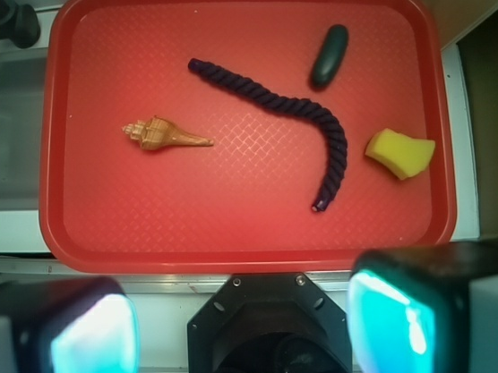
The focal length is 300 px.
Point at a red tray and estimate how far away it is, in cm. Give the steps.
Position in the image: (241, 249)
Edge pixels: (43, 126), (449, 126)
Span in pixels = 449 − 43 = 406 px
Real span ≈ 40.7 cm
Depth = focal length × real span / span in pixels = 300 × 40.7 / 406 = 30.1 cm
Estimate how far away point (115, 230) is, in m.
0.291
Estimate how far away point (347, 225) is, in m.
0.293
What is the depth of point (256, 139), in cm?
30.0
